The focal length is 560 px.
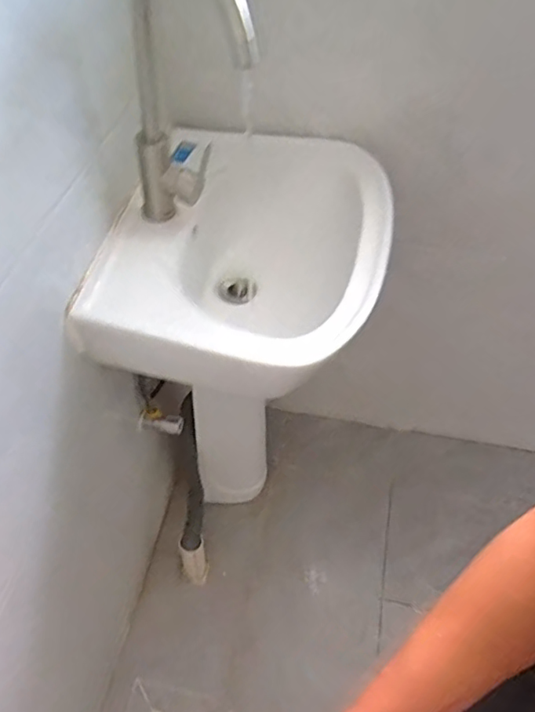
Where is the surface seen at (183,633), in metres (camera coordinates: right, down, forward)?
(-0.187, 0.626, 1.192)

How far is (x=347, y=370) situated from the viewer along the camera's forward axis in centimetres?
143.7

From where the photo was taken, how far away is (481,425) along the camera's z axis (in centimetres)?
152.8

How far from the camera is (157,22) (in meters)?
1.015

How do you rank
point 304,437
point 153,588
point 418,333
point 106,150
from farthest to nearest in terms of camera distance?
point 304,437
point 418,333
point 153,588
point 106,150

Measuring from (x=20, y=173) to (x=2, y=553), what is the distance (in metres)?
0.430

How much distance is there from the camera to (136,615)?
3.904 ft

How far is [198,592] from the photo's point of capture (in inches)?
48.98

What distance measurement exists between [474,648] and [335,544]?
109.7 centimetres

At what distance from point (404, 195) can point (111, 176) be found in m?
0.584

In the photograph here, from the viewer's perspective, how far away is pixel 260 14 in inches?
39.05

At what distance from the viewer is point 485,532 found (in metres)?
1.480

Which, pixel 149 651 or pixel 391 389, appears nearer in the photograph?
pixel 149 651

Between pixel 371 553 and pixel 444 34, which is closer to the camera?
pixel 444 34

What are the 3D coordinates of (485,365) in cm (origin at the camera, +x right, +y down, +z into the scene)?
(53.6, 2.7, 141.8)

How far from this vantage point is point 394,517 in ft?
4.861

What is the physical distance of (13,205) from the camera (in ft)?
2.002

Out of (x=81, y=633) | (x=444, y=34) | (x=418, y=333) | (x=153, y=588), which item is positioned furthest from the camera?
(x=418, y=333)

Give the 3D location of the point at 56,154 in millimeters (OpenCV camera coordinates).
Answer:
(-257, -243, 696)

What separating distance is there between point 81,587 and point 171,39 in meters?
1.070

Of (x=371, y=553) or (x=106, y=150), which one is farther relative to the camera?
(x=371, y=553)

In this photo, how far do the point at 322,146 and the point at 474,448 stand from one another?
0.950 metres

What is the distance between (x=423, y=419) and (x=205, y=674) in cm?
86.3
